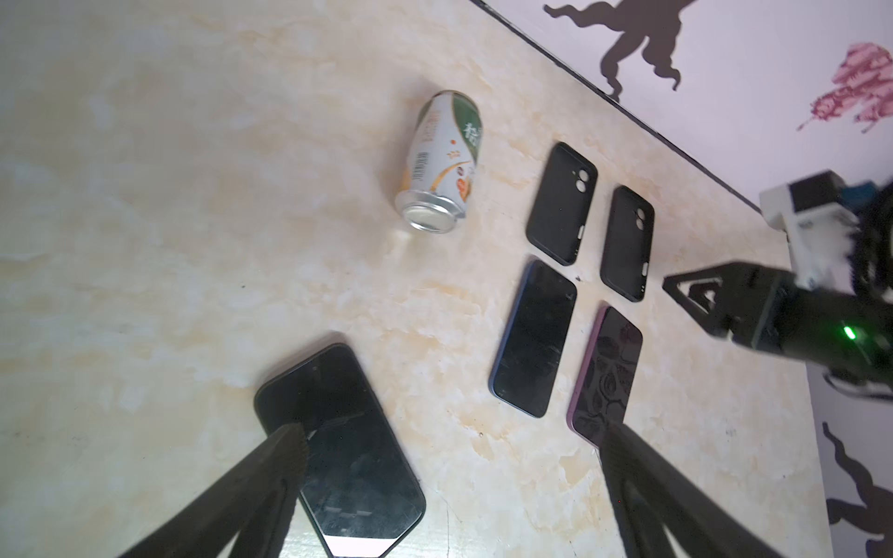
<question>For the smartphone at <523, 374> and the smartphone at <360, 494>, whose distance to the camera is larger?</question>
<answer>the smartphone at <523, 374></answer>
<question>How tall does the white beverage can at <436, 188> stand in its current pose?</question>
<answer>0.066 metres</answer>
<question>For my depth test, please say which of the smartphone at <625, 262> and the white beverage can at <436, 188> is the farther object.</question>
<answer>the smartphone</answer>
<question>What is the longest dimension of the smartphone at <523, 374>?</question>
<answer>0.145 metres</answer>
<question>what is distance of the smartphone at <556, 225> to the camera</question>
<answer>0.383 metres</answer>
